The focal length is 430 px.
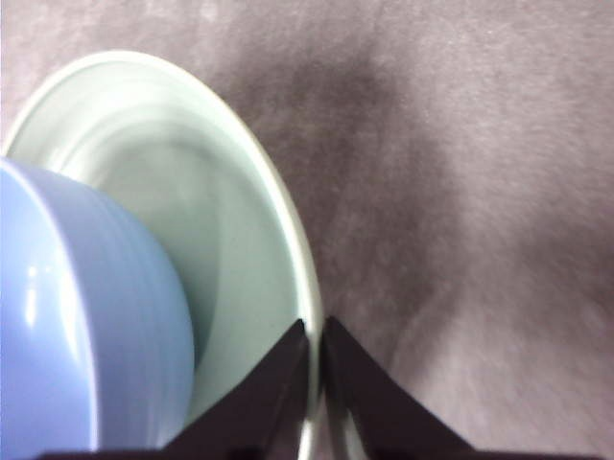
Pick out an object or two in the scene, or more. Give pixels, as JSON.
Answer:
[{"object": "bowl", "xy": [77, 316]}]

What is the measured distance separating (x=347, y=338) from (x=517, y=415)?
0.238 feet

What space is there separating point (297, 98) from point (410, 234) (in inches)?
3.59

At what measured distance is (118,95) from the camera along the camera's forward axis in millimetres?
167

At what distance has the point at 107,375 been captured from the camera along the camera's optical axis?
10.3 centimetres

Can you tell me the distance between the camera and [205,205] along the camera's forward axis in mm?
159

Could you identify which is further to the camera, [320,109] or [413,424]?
[320,109]

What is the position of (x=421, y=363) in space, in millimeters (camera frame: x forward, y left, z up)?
(157, -39, -49)

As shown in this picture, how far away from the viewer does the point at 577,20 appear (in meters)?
0.148

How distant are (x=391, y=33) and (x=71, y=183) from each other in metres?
0.141

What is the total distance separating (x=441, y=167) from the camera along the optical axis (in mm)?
165

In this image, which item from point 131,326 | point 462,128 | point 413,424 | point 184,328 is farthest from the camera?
point 462,128

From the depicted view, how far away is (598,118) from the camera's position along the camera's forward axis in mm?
140

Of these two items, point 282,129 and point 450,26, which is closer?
point 450,26

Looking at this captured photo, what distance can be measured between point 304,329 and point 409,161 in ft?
0.295

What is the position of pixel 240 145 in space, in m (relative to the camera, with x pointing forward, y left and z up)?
(0.138, 0.024, 0.027)

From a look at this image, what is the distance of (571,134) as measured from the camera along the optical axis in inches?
5.64

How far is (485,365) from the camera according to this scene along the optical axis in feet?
0.479
